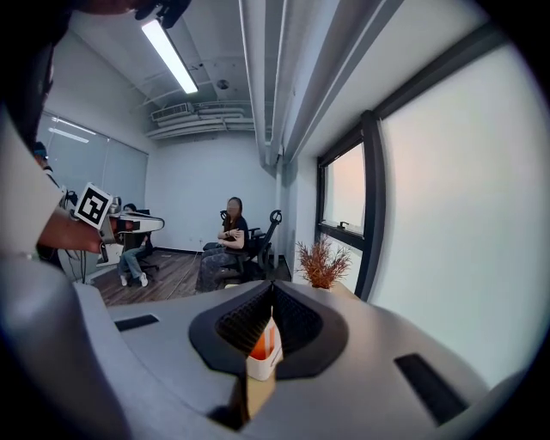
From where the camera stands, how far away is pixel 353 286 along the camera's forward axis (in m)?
0.918

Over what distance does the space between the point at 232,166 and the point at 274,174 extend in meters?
0.891

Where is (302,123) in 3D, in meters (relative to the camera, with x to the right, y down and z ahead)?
(0.281, -0.991, 1.152)

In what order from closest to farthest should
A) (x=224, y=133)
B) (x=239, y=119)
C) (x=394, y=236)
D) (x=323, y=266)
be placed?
(x=323, y=266), (x=394, y=236), (x=239, y=119), (x=224, y=133)

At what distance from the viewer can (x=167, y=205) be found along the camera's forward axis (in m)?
2.488

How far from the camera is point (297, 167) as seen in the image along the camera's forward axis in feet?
5.086

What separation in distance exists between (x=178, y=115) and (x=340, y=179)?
300.0cm

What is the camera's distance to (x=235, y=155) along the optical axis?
8.179ft

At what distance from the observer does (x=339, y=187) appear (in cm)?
118.9

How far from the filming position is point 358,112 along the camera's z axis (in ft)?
2.066

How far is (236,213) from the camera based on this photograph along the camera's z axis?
150.4cm

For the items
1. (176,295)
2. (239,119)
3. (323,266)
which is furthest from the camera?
(239,119)

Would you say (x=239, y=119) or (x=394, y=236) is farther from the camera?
(x=239, y=119)

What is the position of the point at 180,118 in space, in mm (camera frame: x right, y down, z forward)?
(-1827, -1945, 1785)

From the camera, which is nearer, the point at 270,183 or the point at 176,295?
the point at 176,295

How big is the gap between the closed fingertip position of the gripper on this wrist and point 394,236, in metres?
0.866

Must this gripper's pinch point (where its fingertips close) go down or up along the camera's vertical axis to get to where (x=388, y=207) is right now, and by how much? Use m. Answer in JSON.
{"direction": "up", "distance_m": 0.122}

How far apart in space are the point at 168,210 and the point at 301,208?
2920 mm

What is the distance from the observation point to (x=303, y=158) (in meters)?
1.515

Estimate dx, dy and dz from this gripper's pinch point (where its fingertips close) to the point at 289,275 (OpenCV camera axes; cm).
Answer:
(24.7, 89.8, 196.6)

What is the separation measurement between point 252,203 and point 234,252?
4.516 feet

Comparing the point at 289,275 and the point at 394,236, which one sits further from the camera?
the point at 289,275

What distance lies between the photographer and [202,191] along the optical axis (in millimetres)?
2526

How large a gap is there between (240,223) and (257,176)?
55.14 inches

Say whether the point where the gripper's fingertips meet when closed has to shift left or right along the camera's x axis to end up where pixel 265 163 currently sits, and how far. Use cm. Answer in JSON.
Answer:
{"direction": "left", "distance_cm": 18.6}

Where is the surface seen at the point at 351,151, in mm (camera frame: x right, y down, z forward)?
(651, -576, 944)

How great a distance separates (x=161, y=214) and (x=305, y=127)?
339.3 centimetres
